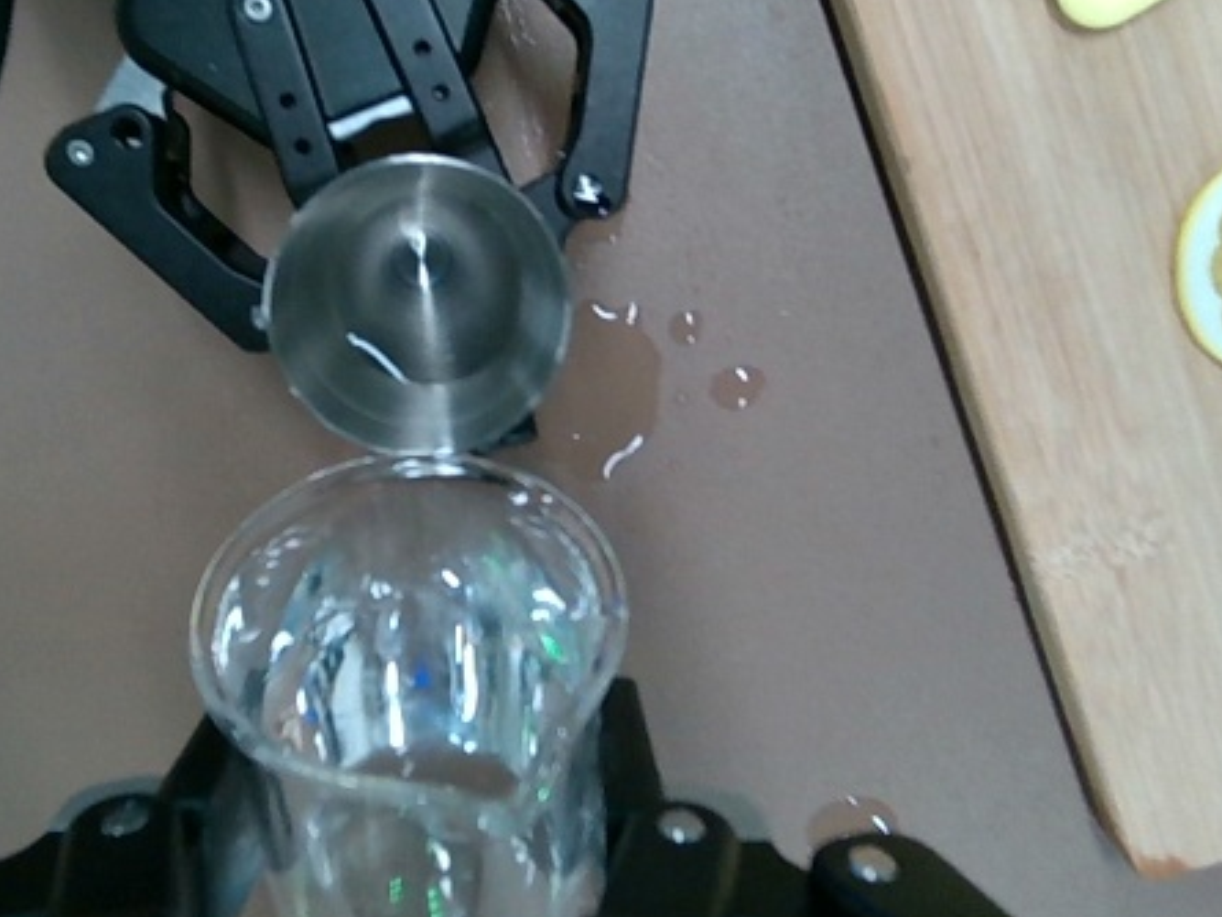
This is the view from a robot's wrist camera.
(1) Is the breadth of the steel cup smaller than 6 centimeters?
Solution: Yes
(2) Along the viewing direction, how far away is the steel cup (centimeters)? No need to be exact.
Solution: About 16 centimeters
